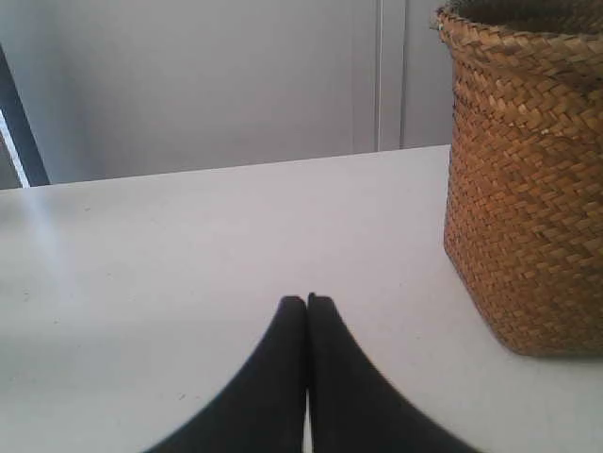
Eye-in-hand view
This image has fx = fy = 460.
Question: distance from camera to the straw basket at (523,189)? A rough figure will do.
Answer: About 286 millimetres.

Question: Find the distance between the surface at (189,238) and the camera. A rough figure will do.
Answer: About 553 millimetres.

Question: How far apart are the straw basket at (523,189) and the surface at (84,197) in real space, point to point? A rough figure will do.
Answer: About 614 millimetres.

